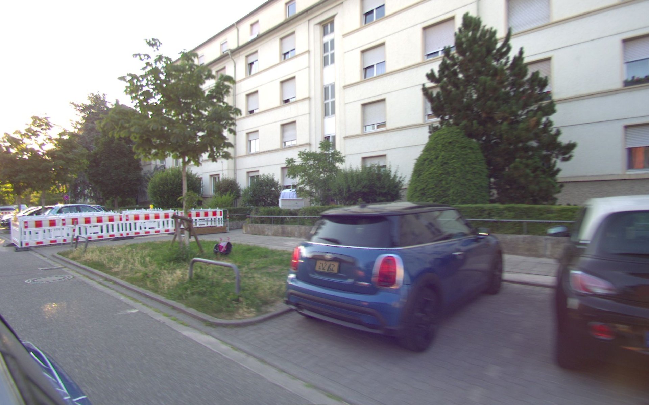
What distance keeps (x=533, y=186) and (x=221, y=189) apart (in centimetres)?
2005

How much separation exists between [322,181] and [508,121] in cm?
866

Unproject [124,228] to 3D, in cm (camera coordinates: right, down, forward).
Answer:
(-915, 124, 1584)

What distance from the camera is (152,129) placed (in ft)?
26.4

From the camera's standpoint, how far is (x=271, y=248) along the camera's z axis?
32.6ft

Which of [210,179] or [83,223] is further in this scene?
[210,179]

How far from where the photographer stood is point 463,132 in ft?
35.7

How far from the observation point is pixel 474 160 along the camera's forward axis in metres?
10.4

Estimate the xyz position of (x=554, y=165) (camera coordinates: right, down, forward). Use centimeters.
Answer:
(796, -119, 1140)

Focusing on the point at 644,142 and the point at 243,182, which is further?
the point at 243,182

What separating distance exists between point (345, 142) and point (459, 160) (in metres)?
10.3

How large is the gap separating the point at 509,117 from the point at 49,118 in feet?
82.9

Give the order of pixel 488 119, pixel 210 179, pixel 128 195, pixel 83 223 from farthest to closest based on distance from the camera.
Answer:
1. pixel 128 195
2. pixel 210 179
3. pixel 83 223
4. pixel 488 119

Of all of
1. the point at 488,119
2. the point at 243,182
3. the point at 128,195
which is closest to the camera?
the point at 488,119

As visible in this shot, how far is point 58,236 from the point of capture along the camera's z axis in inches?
605

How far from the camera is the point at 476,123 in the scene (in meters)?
11.4

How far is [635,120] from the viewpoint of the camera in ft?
38.3

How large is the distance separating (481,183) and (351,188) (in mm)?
4991

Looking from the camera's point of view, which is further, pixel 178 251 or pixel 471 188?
pixel 471 188

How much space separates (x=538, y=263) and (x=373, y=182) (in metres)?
7.25

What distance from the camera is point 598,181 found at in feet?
40.5

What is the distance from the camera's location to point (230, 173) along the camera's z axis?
27.5m

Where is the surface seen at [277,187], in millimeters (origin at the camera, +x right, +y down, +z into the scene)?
(-2792, -924, 22250)
